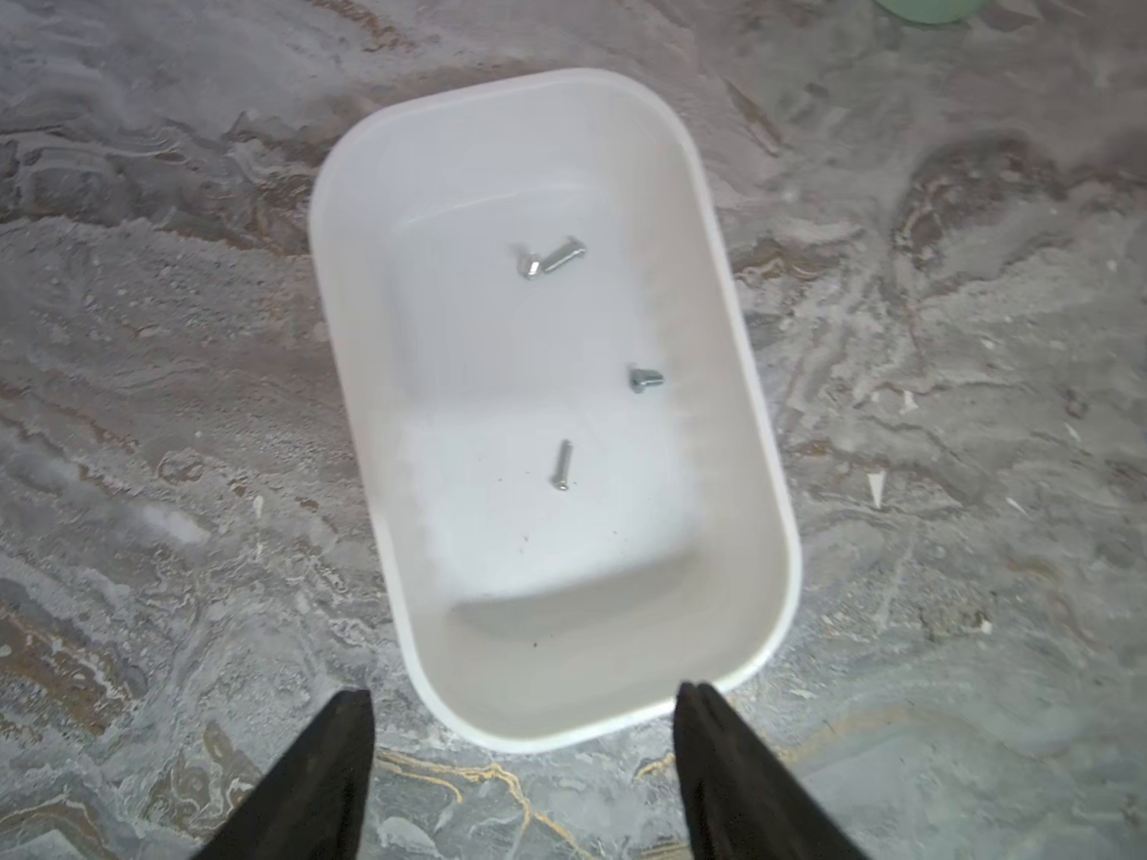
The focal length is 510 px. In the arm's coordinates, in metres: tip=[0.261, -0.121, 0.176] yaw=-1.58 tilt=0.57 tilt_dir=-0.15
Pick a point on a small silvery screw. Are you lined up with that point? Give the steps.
Small silvery screw: pixel (639, 377)
Spot straight below the gripper: (494, 555)
Error right in the image ~ 0.072 m
Error up in the image ~ 0.083 m
Image right, in the arm's axes = (cos(yaw), sin(yaw)) = (cos(-1.58), sin(-1.58)) = (-0.009, -1.000)
Image up, in the arm's axes = (-sin(yaw), cos(yaw)) = (1.000, -0.009)
Move = error right * image right + error up * image up = 0.072 * (-0.009, -1.000) + 0.083 * (1.000, -0.009) = (0.082, -0.073) m
Goal = tip + move = (0.261, -0.121) + (0.082, -0.073) = (0.343, -0.194) m
Length of the move = sqrt(0.082**2 + (-0.073)**2) = 0.110 m
Lined up (within 0.02 m)? 0.110 >= 0.02, so no
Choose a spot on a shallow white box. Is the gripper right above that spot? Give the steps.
Shallow white box: pixel (589, 596)
Spot straight below the gripper: (494, 555)
Error right in the image ~ 0.047 m
Error up in the image ~ -0.020 m
Image right, in the arm's axes = (cos(yaw), sin(yaw)) = (cos(-1.58), sin(-1.58)) = (-0.009, -1.000)
Image up, in the arm's axes = (-sin(yaw), cos(yaw)) = (1.000, -0.009)
Move = error right * image right + error up * image up = 0.047 * (-0.009, -1.000) + (-0.020) * (1.000, -0.009) = (-0.020, -0.047) m
Goal = tip + move = (0.261, -0.121) + (-0.020, -0.047) = (0.241, -0.168) m
Length of the move = sqrt((-0.020)**2 + (-0.047)**2) = 0.051 m
Lined up (within 0.02 m)? 0.051 >= 0.02, so no
